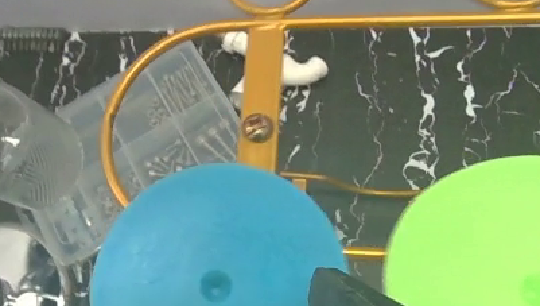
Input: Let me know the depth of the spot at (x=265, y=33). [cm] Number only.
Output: 20.3
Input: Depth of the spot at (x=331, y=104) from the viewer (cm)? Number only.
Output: 55.3
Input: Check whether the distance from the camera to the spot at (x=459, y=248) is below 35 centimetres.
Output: yes
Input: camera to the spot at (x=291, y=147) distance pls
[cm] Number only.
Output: 54.2
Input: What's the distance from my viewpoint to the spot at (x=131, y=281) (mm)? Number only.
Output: 169
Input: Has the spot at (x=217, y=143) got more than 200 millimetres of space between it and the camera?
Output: yes
